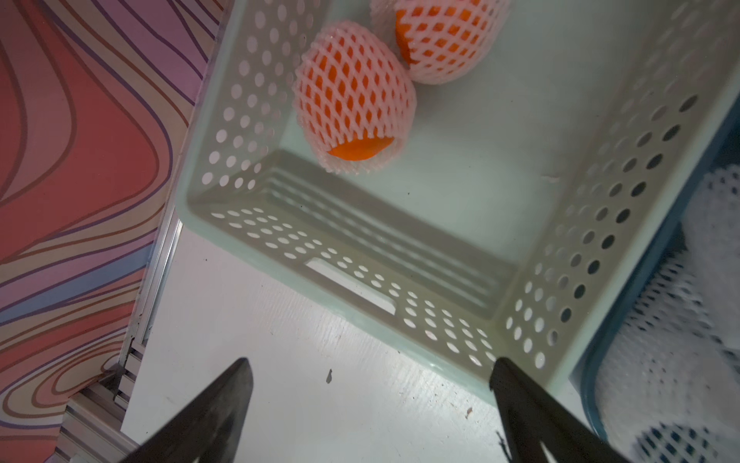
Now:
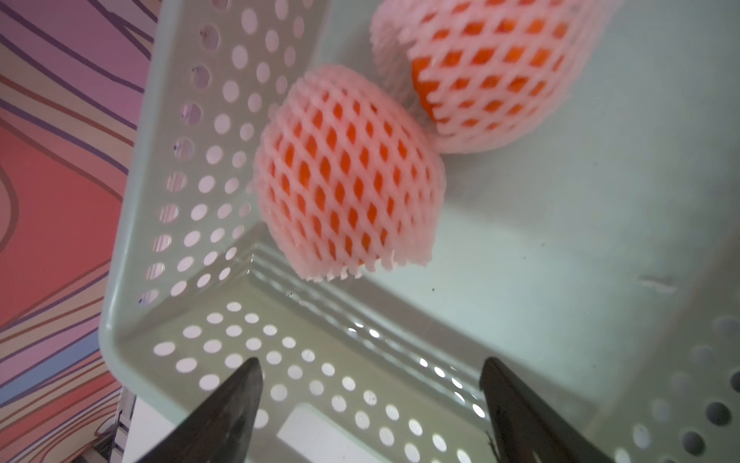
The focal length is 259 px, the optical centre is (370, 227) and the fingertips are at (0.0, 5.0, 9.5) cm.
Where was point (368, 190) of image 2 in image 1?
[371, 83]
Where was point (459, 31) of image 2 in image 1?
out of view
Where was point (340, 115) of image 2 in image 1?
[354, 40]
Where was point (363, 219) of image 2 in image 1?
[367, 102]
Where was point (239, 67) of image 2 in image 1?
[281, 20]
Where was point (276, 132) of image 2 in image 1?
[314, 51]
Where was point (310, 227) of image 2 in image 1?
[334, 108]
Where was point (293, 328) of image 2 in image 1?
[303, 228]
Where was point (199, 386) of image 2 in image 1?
[248, 235]
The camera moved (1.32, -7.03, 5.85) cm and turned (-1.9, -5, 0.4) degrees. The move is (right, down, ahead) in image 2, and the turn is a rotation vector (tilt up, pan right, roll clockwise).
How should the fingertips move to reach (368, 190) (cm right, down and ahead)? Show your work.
In image 1: (371, 83)
Lens distortion: small, but non-square pixels can throw off triangulation
Estimated depth ~ 8.5 cm
Right of the camera = (x - centre x) * depth / focal length = (368 - 370) * 8.5 / 259 = -0.1 cm
Down from the camera = (y - centre y) * depth / focal length = (190 - 227) * 8.5 / 259 = -1.2 cm
From the fingertips = (right, down, depth) - fingertips = (-0.1, -1.2, 8.5) - (0.0, 5.0, 9.5) = (-0.1, -6.2, -1.0) cm
Between the fingers? no
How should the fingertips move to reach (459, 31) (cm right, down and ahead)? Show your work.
In image 1: out of view, so can't triangulate
Estimated depth ~ 7.8 cm
Right of the camera ~ 2.7 cm
Down from the camera ~ -5.6 cm
From the fingertips = (right, down, depth) - fingertips = (2.7, -5.6, 7.8) - (0.0, 5.0, 9.5) = (2.7, -10.6, -1.7) cm
Between the fingers? no
